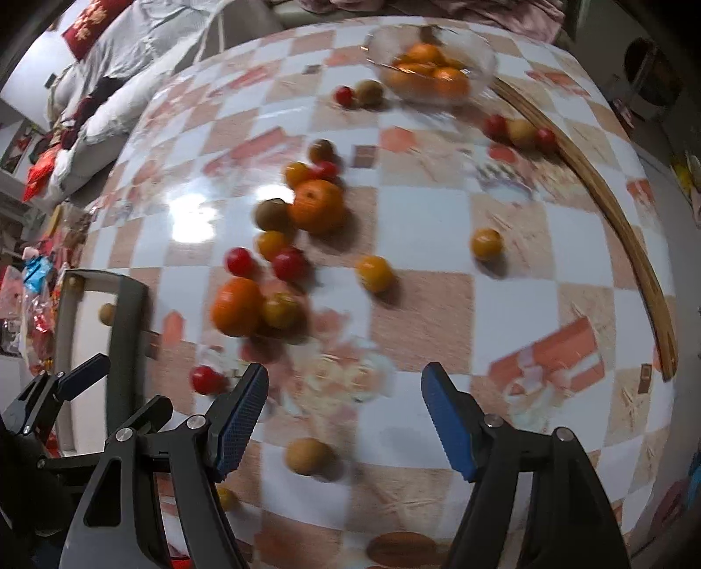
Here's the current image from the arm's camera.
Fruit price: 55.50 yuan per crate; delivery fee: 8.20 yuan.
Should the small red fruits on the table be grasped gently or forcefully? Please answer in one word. Gently
Does the gap between the lens and the surface at (267, 206) exceed 29 centimetres? No
Which lies at the greater depth: the surface at (360, 93) or the surface at (138, 221)? The surface at (138, 221)
what depth is the brown longan at (309, 455) at
Answer in centimeters. No need to be exact. Spell it out. Fourteen centimetres
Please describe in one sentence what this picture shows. A black two-fingered gripper is positioned over a checkered tabletop scattered with small round fruits in red, orange, yellow and brown, with a clear bowl of orange fruits and a long curved wooden stick near the far side.
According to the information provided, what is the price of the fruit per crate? 55.50 yuan per crate
